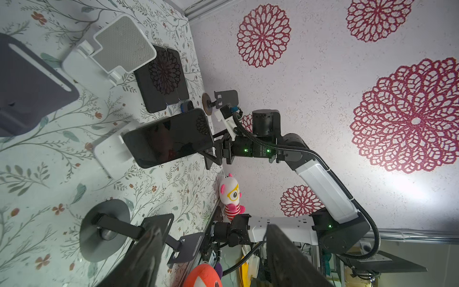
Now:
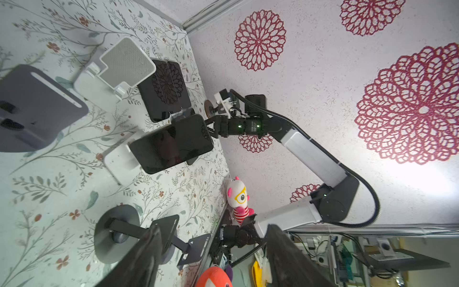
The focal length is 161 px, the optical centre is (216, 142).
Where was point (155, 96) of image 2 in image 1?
[153, 85]
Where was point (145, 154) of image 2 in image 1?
[139, 146]
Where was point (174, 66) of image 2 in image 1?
[173, 54]
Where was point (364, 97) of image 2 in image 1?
[361, 103]
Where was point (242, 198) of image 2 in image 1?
[235, 195]
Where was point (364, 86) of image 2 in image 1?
[362, 93]
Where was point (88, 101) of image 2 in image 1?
[78, 84]
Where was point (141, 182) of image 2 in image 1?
[133, 176]
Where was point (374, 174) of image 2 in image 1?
[363, 180]
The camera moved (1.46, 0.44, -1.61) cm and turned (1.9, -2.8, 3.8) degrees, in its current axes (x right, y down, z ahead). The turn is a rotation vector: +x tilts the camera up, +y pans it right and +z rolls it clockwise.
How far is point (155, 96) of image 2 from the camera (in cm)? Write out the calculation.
Same point in image 1: (153, 85)
Lens distortion: small
With the camera's turn undone = (153, 85) rotated by (-1.9, 2.8, -3.8) degrees = (159, 96)
Parallax in x = 159 − 155 = 4 px, too small to triangulate
Estimated depth ≈ 42.9 cm
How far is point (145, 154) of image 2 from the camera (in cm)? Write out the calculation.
Same point in image 1: (139, 146)
Lens distortion: small
With the camera's turn undone = (139, 146) rotated by (-1.9, 2.8, -3.8) degrees = (149, 156)
Parallax in x = 149 − 145 = 4 px, too small to triangulate
Estimated depth ≈ 30.2 cm
